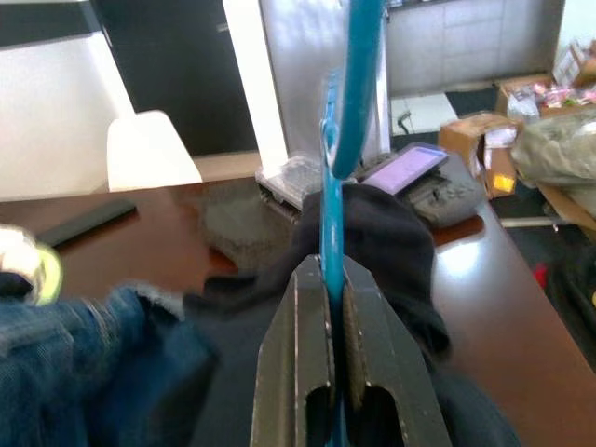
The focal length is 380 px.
Give me the direct distance from pixel (x=57, y=303) to pixel (x=566, y=409).
(A) 40.7 centimetres
(B) 67.7 centimetres
(C) 24.5 centimetres
(D) 14.7 centimetres
-> A
Pixel (x=268, y=340) is how far from pixel (x=487, y=216)?
(A) 49.9 centimetres
(B) 21.2 centimetres
(C) 32.5 centimetres
(D) 76.5 centimetres
-> A
please estimate depth for pixel (x=250, y=197)
(A) 62.0 centimetres
(B) 557.8 centimetres
(C) 128.9 centimetres
(D) 268.2 centimetres
-> A
Range to pixel (x=487, y=216)?
(A) 49.9 centimetres
(B) 102.3 centimetres
(C) 209.8 centimetres
(D) 24.4 centimetres
-> A
